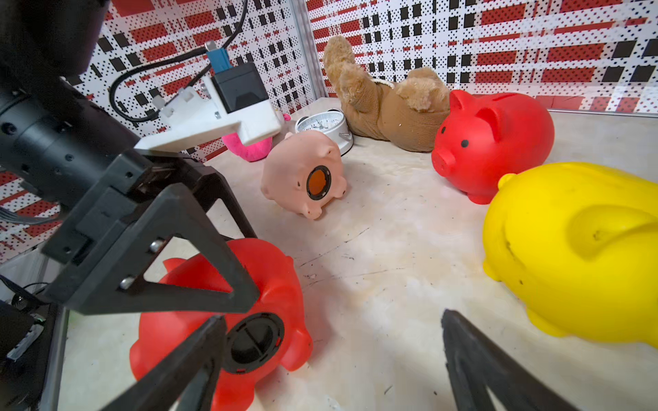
Prompt: tool tip to the pale pink piggy bank at (302, 180), distance please
A. 6.3 centimeters
B. 11.3 centimeters
C. 37.0 centimeters
D. 20.5 centimeters
Response: D

Prompt: remaining TCP advance to the glossy red piggy bank at (497, 132)?
A. 3.9 centimeters
B. 8.1 centimeters
C. 16.5 centimeters
Response: C

Prompt: Measure the sideways offset of the yellow piggy bank at (570, 233) from the jaws.
A. right: 13.8 centimeters
B. left: 13.8 centimeters
Response: A

Prompt: What's the horizontal offset of the glossy red piggy bank at (497, 132) from the tool tip in this view?
A. right: 15.8 centimeters
B. left: 15.8 centimeters
Response: A

Prompt: by how far is the yellow piggy bank at (570, 233) above or below the gripper axis in the wrist cam image
I need it in centimetres.
Response: Up: 1.3 centimeters.

